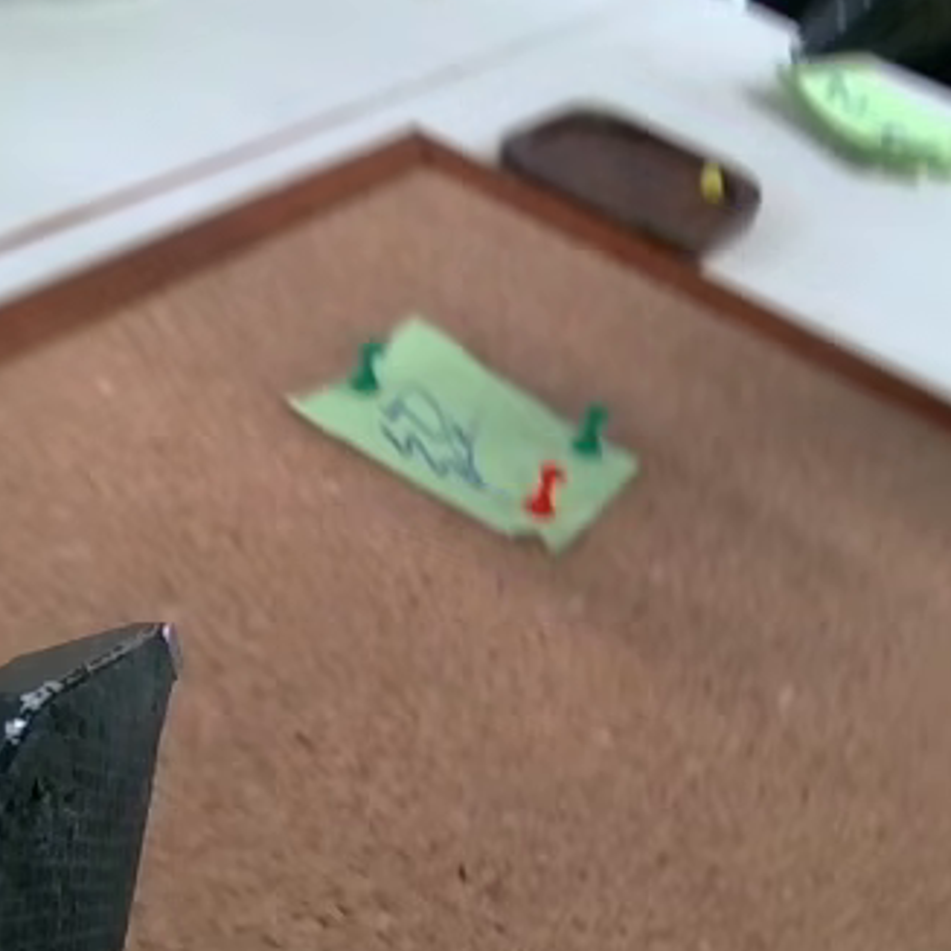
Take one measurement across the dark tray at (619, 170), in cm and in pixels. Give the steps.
True span ≈ 9.3 cm
Edges: (526, 126), (744, 229)
Span in the image = √((744 - 526)² + (229 - 126)²) = 241 px
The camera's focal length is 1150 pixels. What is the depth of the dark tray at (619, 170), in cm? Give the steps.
Depth = focal length · true span / span in the image = 1150 · 9.3 / 241 = 44.4 cm
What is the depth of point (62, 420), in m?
0.26
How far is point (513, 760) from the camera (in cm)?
21.7
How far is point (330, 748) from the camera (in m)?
0.21
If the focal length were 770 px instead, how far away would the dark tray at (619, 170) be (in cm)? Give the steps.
Depth = focal length · true span / span in the image = 770 · 9.3 / 241 = 29.7 cm
